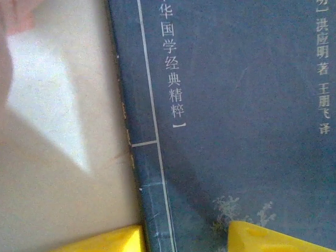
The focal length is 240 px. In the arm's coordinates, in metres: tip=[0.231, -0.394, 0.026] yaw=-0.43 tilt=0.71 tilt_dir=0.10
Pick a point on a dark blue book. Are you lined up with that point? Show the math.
Dark blue book: at (241, 121)
Spot straight below the gripper: (184, 233)
Gap right in the picture ≈ 0.018 m
Gap up in the picture ≈ 0.044 m
Picture right, in the arm's axes = (cos(yaw), sin(yaw)) = (cos(-0.43), sin(-0.43)) = (0.909, -0.417)
Picture up, in the arm's axes = (-sin(yaw), cos(yaw)) = (0.417, 0.909)
Move = gap right · picture right + gap up · picture up = 0.018 · (0.909, -0.417) + 0.044 · (0.417, 0.909) = (0.035, 0.032) m
Goal = tip + move = (0.231, -0.394) + (0.035, 0.032) = (0.266, -0.362) m
Length of the move = √(0.035² + 0.032²) = 0.047 m
Lined up (within 0.02 m)? 0.047 ≥ 0.02, so no
